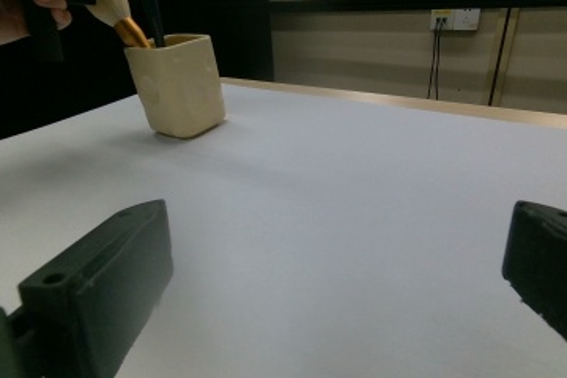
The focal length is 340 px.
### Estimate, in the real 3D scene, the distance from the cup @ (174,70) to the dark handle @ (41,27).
12.4 cm.

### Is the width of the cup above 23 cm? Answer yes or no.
No.

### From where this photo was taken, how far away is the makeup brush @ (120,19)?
37.4 cm.

